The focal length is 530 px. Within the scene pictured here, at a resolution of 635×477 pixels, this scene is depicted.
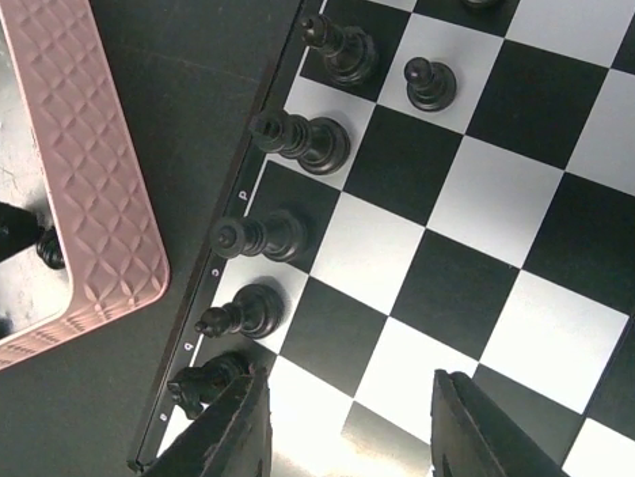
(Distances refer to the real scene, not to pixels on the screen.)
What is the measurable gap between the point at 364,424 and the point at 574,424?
65 mm

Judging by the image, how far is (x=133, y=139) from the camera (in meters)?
0.24

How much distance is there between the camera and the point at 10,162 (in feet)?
0.89

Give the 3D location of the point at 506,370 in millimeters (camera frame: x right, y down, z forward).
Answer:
(57, 40, 160)

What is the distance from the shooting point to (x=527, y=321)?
0.16m

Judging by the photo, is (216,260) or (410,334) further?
(216,260)

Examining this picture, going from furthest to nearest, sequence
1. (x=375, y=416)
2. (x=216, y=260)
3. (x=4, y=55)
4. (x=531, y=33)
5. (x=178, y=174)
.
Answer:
(x=4, y=55) > (x=178, y=174) > (x=216, y=260) > (x=375, y=416) > (x=531, y=33)

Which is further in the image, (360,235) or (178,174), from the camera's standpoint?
(178,174)

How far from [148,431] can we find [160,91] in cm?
14.4

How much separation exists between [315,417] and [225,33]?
156 millimetres

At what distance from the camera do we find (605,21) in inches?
5.76

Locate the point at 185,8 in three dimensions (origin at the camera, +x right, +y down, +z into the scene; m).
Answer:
(-0.057, -0.100, 0.228)

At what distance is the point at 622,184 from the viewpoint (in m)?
0.15

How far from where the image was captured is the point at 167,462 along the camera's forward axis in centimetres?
6.3

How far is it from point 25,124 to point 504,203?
232mm

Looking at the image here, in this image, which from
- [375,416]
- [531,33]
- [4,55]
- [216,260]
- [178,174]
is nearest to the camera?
[531,33]

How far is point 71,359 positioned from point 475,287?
19.6 centimetres

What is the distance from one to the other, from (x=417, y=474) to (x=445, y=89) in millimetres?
123

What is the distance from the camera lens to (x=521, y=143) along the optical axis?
157 millimetres

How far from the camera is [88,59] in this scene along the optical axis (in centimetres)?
23.4

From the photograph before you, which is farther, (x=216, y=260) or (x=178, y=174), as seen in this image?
(x=178, y=174)

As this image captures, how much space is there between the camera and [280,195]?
0.19 meters

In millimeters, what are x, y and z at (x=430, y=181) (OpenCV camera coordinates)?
(36, -18, 168)
